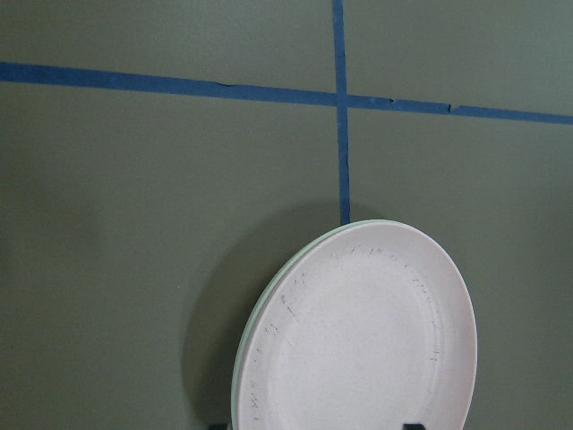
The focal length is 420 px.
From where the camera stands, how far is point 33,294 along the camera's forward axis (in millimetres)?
228

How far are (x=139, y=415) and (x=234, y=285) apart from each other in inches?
3.87

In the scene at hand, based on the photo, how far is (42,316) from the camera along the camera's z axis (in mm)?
231

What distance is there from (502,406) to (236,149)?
1.305 feet

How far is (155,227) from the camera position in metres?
0.259

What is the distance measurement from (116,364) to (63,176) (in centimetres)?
11.5

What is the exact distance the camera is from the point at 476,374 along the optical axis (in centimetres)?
42.1

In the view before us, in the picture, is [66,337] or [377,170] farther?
[377,170]

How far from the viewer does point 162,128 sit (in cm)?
25.9

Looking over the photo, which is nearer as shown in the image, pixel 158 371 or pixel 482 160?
pixel 158 371

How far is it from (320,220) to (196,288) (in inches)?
4.20

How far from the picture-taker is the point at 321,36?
314 millimetres

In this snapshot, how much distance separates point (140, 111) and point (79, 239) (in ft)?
0.274

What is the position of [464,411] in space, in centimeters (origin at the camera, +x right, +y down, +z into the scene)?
(15.9, 17.4, 37.3)

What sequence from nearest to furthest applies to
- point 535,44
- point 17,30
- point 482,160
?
point 17,30 → point 482,160 → point 535,44

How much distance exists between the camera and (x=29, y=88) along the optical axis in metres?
0.223

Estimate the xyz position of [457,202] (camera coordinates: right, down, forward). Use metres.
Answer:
(0.163, -0.015, 0.397)

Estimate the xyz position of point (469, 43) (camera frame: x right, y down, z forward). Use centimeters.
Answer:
(17.4, -16.6, 39.7)

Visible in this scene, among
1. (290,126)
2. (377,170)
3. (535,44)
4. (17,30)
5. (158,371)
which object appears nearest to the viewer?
(17,30)

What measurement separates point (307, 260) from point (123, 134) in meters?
0.139

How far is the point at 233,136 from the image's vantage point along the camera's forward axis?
28.2 centimetres

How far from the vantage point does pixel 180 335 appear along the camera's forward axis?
26.9 centimetres
